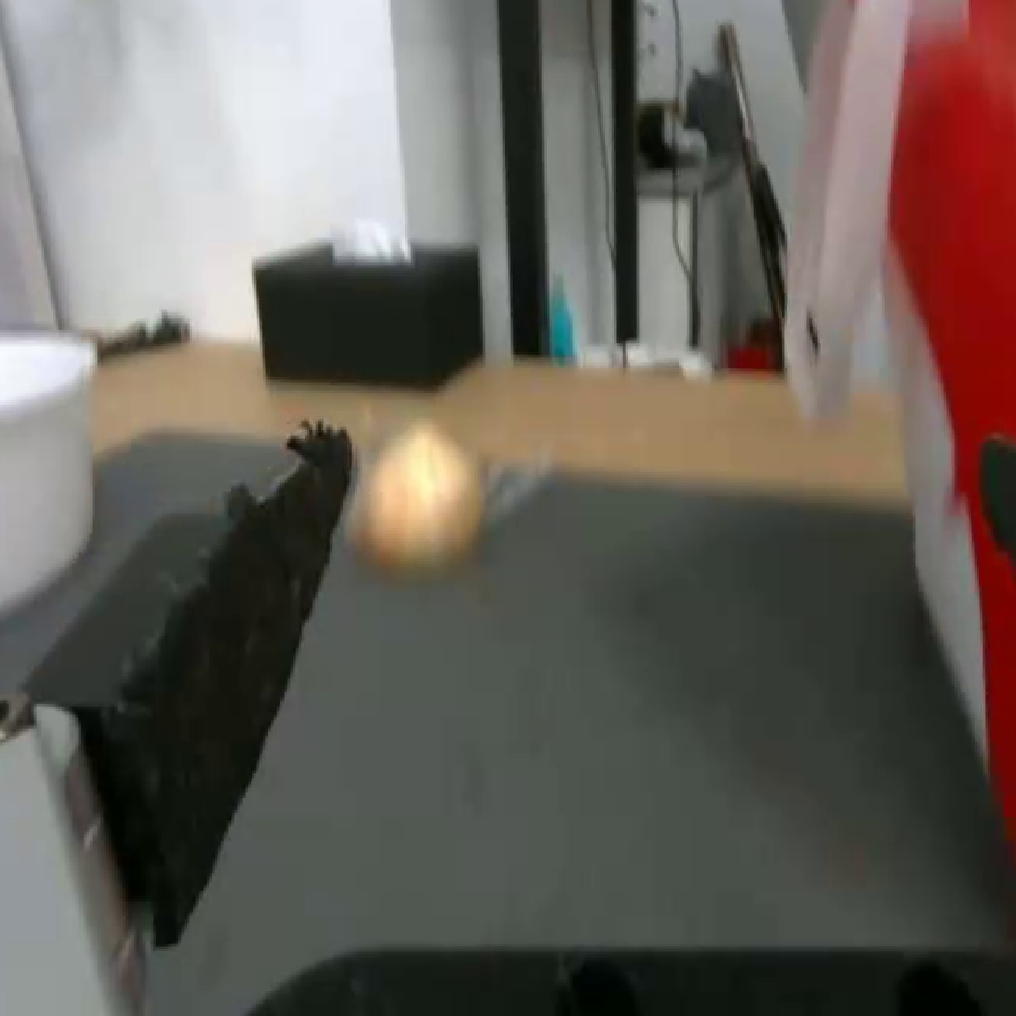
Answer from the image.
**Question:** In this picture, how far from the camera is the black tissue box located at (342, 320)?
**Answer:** 0.755 m.

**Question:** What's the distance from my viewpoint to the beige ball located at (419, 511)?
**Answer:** 0.454 m.

